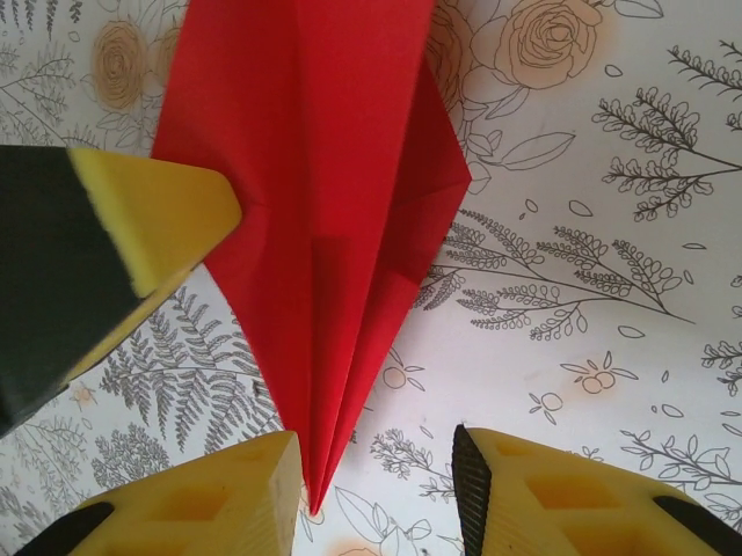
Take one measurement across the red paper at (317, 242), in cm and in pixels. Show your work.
Physical size ≈ 7.7 cm
Edge pixels: (206, 266), (456, 214)
Size in the image = √((456 − 206)² + (266 − 214)²) = 255 px
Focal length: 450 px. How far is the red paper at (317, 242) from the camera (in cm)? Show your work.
Distance = focal length × physical size / size in the image = 450 × 7.7 / 255 = 13.6 cm
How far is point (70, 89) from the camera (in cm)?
22.5
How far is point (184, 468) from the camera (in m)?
0.073
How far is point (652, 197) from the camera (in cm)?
11.9
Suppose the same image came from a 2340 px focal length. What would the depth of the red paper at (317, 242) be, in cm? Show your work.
Distance = focal length × physical size / size in the image = 2340 × 7.7 / 255 = 70.7 cm
